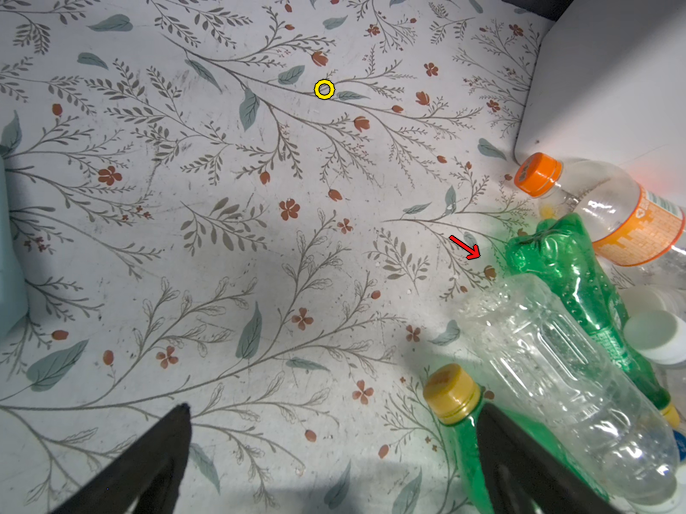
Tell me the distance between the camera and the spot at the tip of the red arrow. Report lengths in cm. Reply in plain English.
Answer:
Around 25.1 cm.
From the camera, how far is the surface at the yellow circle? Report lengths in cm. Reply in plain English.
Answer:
Somewhere near 26.4 cm.
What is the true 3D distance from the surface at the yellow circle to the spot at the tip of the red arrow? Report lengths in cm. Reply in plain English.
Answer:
That's roughly 19.3 cm.
